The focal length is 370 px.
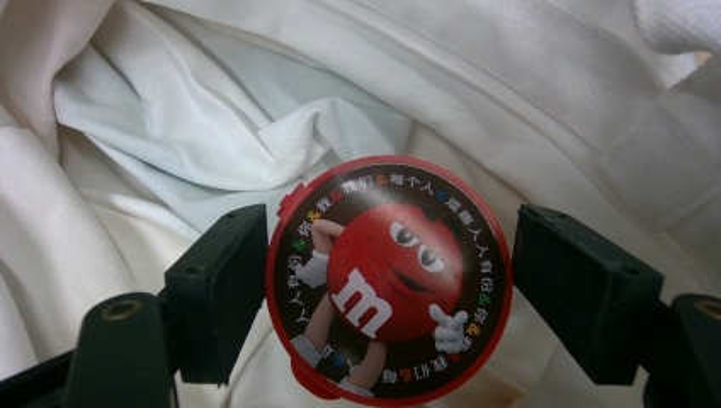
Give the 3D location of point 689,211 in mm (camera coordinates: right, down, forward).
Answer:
(68, 2, 76)

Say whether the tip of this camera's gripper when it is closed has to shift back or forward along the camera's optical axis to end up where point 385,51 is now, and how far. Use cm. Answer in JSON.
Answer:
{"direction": "forward", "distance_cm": 2.8}

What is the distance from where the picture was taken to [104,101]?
0.169 meters

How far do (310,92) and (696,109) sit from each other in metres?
0.152

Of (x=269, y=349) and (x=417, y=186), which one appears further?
(x=269, y=349)

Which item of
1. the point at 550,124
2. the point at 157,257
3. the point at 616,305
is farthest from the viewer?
the point at 157,257

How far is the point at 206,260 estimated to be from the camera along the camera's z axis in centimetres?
6.9

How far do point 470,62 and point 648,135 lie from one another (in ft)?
0.190

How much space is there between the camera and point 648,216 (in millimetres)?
87

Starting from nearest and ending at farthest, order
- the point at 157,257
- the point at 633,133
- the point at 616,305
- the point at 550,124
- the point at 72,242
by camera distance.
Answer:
the point at 616,305
the point at 633,133
the point at 550,124
the point at 72,242
the point at 157,257

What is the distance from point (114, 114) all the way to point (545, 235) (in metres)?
0.178

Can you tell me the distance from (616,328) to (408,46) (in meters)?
0.108

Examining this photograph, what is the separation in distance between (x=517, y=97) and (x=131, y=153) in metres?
0.154

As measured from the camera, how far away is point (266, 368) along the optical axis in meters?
0.153

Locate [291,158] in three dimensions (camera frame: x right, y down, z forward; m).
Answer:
(-0.030, -0.020, 0.165)

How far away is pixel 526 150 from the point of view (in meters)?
0.120

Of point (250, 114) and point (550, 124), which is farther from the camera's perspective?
point (250, 114)

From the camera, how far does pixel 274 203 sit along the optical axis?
0.161 m

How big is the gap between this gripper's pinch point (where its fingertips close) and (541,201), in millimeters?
51

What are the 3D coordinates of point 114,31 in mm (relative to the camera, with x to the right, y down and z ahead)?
(-118, -83, 177)

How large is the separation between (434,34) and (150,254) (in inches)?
6.03

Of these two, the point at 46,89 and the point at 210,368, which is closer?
the point at 210,368

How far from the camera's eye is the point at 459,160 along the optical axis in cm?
17.2

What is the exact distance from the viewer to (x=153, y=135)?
0.163m

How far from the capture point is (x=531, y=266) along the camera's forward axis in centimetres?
8.8

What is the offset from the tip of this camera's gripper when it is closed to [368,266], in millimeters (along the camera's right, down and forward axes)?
(-7, 7, -34)

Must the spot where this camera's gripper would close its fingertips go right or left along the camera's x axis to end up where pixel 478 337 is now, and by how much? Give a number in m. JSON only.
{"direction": "right", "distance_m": 0.020}
